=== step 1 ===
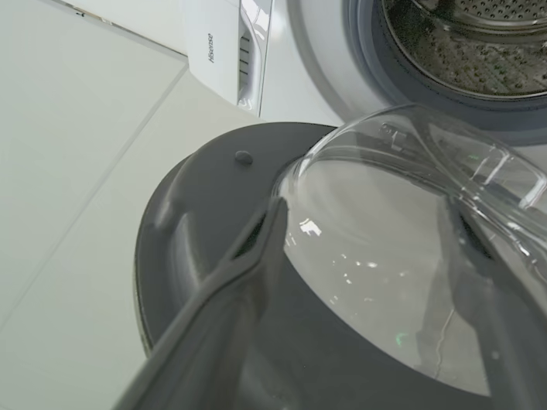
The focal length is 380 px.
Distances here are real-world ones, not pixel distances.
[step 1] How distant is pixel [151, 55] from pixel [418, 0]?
about 1.01 m
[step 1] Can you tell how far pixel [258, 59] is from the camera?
about 0.52 m
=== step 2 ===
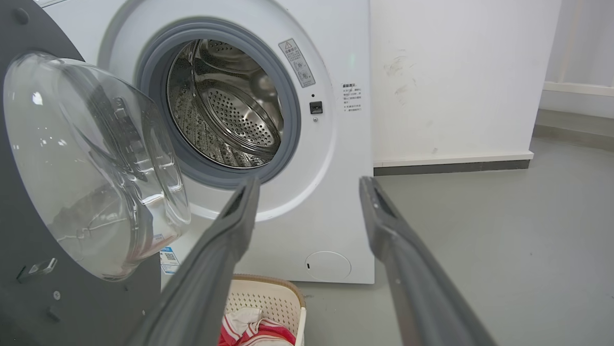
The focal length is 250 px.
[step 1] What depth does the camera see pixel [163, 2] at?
about 1.26 m
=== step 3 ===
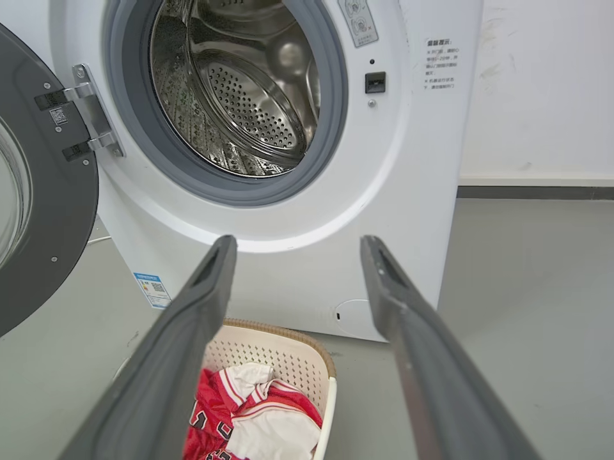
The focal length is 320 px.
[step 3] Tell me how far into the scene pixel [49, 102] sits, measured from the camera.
about 0.40 m
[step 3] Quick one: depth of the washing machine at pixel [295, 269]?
about 0.54 m
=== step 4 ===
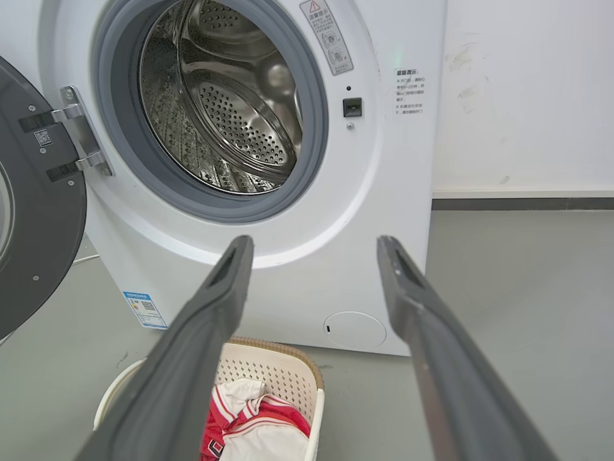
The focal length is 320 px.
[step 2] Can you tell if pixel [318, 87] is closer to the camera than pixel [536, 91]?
yes
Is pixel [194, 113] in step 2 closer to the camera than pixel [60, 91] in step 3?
no
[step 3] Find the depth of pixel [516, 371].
about 0.56 m
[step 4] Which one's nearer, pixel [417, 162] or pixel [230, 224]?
pixel [417, 162]
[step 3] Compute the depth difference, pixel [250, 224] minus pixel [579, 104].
about -0.28 m
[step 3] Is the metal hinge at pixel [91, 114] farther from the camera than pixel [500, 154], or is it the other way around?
pixel [500, 154]
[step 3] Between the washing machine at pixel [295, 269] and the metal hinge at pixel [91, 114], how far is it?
about 0.39 m
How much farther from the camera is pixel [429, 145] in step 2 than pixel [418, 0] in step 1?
0.31 m
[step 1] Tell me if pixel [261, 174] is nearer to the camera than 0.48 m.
yes
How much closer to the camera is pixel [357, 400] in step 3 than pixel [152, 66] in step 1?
0.87 m
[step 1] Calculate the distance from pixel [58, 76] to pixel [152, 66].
about 0.28 m
